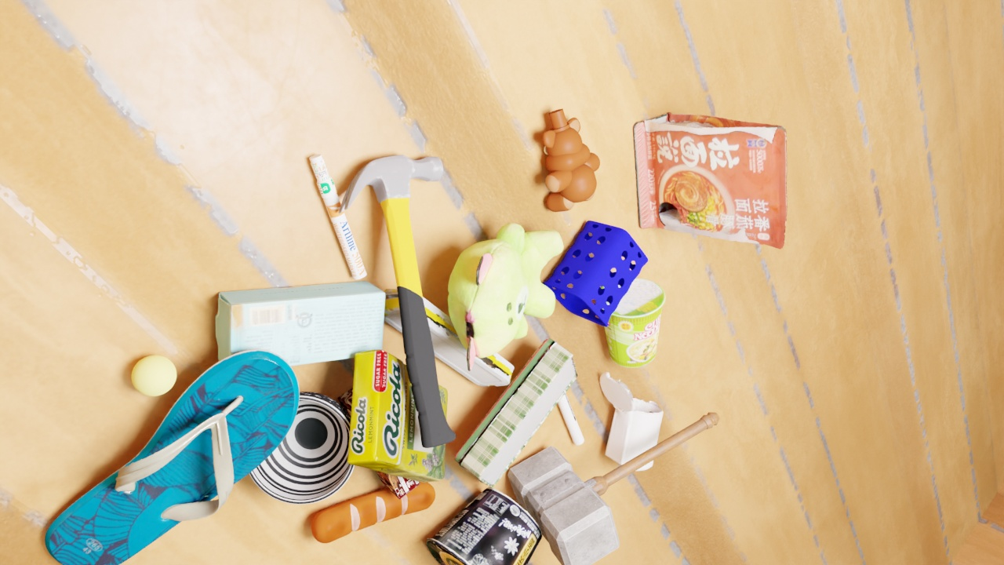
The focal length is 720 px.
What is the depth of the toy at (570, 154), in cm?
93.5
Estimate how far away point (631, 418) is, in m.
1.079
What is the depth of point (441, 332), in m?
0.869
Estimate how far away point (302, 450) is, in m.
0.766
